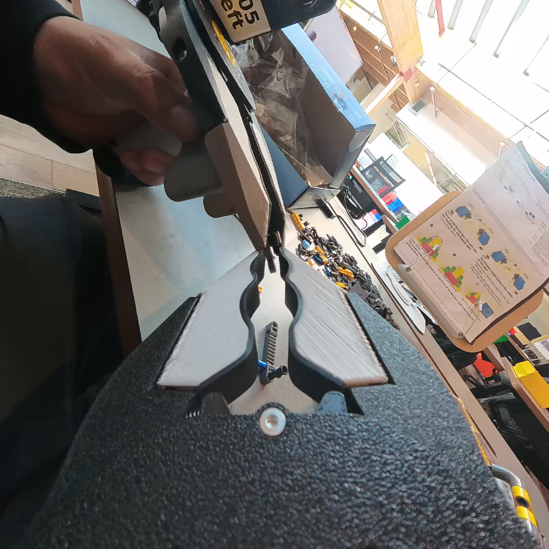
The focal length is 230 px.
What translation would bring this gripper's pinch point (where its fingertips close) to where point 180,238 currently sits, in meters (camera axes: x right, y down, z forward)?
(-0.082, -0.017, 0.048)

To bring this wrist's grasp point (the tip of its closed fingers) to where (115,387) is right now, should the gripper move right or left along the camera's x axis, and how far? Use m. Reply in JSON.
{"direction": "left", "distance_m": 0.042}

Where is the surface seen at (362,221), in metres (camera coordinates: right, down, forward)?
(0.857, -0.518, 2.238)

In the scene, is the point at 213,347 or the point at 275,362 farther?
the point at 275,362

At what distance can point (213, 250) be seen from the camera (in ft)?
0.727

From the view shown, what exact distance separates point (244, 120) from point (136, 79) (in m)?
0.067

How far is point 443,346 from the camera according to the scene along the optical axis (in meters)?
1.896

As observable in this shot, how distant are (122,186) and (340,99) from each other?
13.57 inches

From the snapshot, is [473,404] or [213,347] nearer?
[213,347]

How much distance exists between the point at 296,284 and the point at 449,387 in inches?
23.04

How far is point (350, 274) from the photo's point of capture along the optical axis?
0.425 meters

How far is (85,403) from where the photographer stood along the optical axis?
0.206 metres

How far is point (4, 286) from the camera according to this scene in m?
0.179

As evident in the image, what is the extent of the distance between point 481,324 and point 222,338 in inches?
26.80

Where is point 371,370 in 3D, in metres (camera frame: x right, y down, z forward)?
(0.028, 0.028, 0.067)

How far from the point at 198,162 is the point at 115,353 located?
245 mm

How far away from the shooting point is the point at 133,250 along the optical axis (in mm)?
163

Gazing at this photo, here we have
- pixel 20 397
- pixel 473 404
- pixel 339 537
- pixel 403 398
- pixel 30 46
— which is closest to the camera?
pixel 339 537

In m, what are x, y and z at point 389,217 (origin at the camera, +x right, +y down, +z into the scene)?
(0.943, -0.466, 1.891)

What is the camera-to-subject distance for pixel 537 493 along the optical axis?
1.635 feet

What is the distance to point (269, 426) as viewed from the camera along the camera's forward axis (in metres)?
0.052

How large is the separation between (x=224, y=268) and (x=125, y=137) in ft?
0.399

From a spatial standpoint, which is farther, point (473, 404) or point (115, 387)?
point (473, 404)

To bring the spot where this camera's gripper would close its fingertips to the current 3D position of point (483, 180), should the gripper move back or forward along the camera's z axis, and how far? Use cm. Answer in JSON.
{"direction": "forward", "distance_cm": 38.3}

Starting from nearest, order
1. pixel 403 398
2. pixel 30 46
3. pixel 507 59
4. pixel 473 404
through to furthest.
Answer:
pixel 403 398, pixel 30 46, pixel 473 404, pixel 507 59

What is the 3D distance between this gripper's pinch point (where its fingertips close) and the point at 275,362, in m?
0.098

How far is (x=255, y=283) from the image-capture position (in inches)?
4.07
